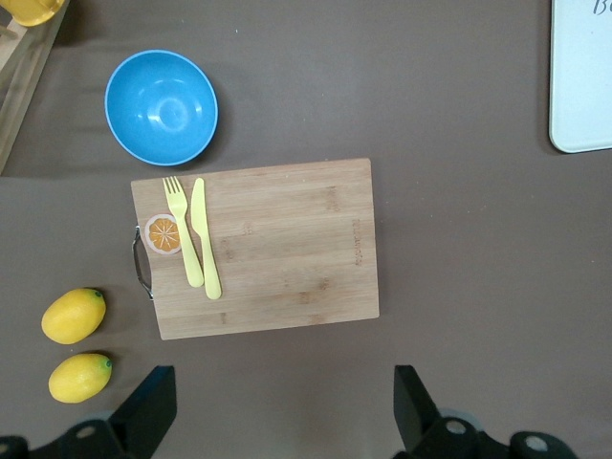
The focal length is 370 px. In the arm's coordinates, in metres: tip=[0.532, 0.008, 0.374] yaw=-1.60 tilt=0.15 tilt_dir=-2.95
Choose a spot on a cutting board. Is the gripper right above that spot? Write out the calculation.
Cutting board: pixel (292, 227)
Spot straight below the gripper: (292, 216)
Offset right in the image ≈ -0.002 m
Offset up in the image ≈ -0.014 m
Image right, in the arm's axes = (cos(yaw), sin(yaw)) = (cos(-1.60), sin(-1.60)) = (-0.029, -1.000)
Image up, in the arm's axes = (-sin(yaw), cos(yaw)) = (1.000, -0.029)
Move = offset right × image right + offset up × image up = -0.002 × (-0.029, -1.000) + (-0.014) × (1.000, -0.029) = (-0.014, 0.002) m
New position = tip + move = (0.532, 0.008) + (-0.014, 0.002) = (0.518, 0.010) m
Length of the move = √((-0.014)² + 0.002²) = 0.014 m
Lined up (within 0.02 m)? 0.014 < 0.02, so yes
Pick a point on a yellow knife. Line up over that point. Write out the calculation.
Yellow knife: pixel (198, 196)
Spot straight below the gripper: (292, 216)
Offset right in the image ≈ -0.128 m
Offset up in the image ≈ 0.032 m
Image right, in the arm's axes = (cos(yaw), sin(yaw)) = (cos(-1.60), sin(-1.60)) = (-0.029, -1.000)
Image up, in the arm's axes = (-sin(yaw), cos(yaw)) = (1.000, -0.029)
Move = offset right × image right + offset up × image up = -0.128 × (-0.029, -1.000) + 0.032 × (1.000, -0.029) = (0.036, 0.127) m
New position = tip + move = (0.532, 0.008) + (0.036, 0.127) = (0.568, 0.135) m
Length of the move = √(0.036² + 0.127²) = 0.132 m
Already lined up (within 0.02 m)? 0.132 ≥ 0.02, so no
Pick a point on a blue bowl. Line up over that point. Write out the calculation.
Blue bowl: pixel (160, 100)
Spot straight below the gripper: (292, 216)
Offset right in the image ≈ -0.169 m
Offset up in the image ≈ 0.158 m
Image right, in the arm's axes = (cos(yaw), sin(yaw)) = (cos(-1.60), sin(-1.60)) = (-0.029, -1.000)
Image up, in the arm's axes = (-sin(yaw), cos(yaw)) = (1.000, -0.029)
Move = offset right × image right + offset up × image up = -0.169 × (-0.029, -1.000) + 0.158 × (1.000, -0.029) = (0.163, 0.164) m
New position = tip + move = (0.532, 0.008) + (0.163, 0.164) = (0.695, 0.172) m
Length of the move = √(0.163² + 0.164²) = 0.231 m
Already lined up (within 0.02 m)? 0.231 ≥ 0.02, so no
